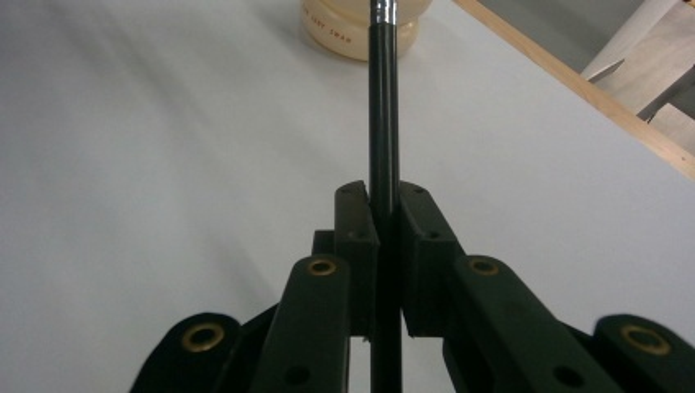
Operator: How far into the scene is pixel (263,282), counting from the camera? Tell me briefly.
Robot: From where the picture was taken, pixel (263,282) is about 16.6 centimeters away.
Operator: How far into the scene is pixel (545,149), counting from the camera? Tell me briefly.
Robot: From where the picture was taken, pixel (545,149) is about 28.3 centimeters away.
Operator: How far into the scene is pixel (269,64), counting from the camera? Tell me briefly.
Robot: From where the picture was taken, pixel (269,64) is about 26.3 centimeters away.
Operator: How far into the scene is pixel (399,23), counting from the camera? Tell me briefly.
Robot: From where the picture was taken, pixel (399,23) is about 27.4 centimeters away.
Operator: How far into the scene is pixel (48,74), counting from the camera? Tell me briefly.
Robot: From where the picture was taken, pixel (48,74) is about 20.8 centimeters away.
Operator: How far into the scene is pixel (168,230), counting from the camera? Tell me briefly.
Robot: From where the picture was taken, pixel (168,230) is about 17.0 centimeters away.
